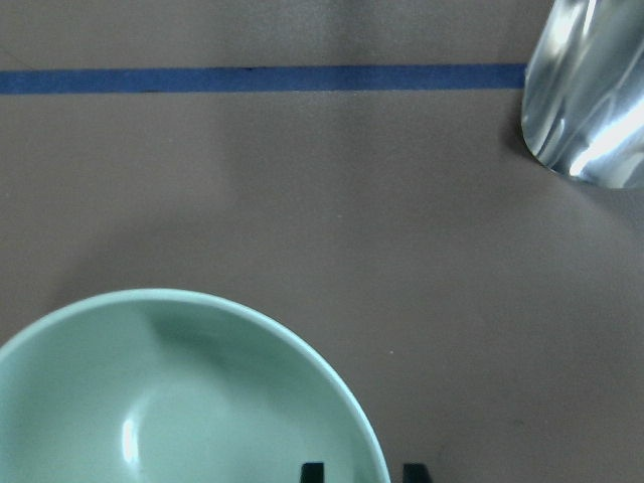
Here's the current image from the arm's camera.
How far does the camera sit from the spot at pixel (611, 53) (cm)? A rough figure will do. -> 17cm
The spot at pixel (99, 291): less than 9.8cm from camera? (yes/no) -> no
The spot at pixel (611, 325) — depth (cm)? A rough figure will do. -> 18cm
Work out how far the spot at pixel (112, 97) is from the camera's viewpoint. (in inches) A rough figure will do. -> 8in
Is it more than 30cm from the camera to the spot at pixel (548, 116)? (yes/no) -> no
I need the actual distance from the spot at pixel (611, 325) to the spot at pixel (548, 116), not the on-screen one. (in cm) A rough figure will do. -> 9cm
